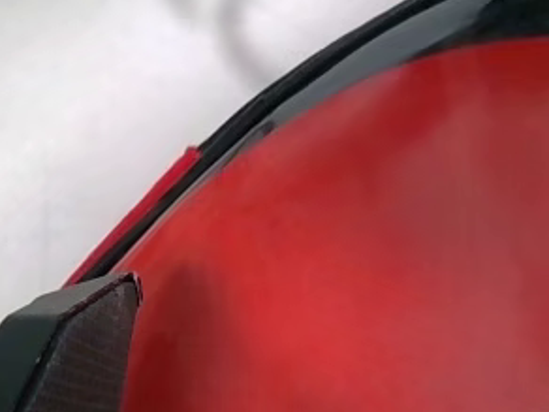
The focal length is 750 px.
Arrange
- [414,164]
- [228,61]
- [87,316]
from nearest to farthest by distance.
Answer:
[87,316] < [414,164] < [228,61]

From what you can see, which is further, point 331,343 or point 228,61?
point 228,61

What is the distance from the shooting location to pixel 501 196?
0.358ft

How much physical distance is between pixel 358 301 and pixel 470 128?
0.033 m

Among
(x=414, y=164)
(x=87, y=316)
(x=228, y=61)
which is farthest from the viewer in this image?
(x=228, y=61)

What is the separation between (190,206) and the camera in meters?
0.116

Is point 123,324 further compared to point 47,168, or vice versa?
point 47,168

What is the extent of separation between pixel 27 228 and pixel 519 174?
0.092 metres

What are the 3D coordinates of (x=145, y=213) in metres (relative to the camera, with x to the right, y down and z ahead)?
(-0.021, 0.001, 0.120)

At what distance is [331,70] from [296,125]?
0.014 m

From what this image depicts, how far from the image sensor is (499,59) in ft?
0.392

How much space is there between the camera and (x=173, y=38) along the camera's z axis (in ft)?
0.538

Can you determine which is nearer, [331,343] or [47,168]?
[331,343]

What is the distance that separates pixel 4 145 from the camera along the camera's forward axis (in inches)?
6.08

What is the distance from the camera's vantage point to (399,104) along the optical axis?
11.8 centimetres

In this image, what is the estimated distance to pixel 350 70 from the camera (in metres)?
0.127

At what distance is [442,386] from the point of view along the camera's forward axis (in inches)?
3.83

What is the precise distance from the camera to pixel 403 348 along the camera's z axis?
10.0 centimetres

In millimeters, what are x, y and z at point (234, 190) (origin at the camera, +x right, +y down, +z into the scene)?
(-6, -2, 115)

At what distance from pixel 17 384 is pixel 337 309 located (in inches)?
1.91

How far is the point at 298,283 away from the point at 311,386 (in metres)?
0.015

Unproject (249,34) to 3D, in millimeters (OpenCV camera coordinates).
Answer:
(-5, -37, 163)

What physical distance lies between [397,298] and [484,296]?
12mm
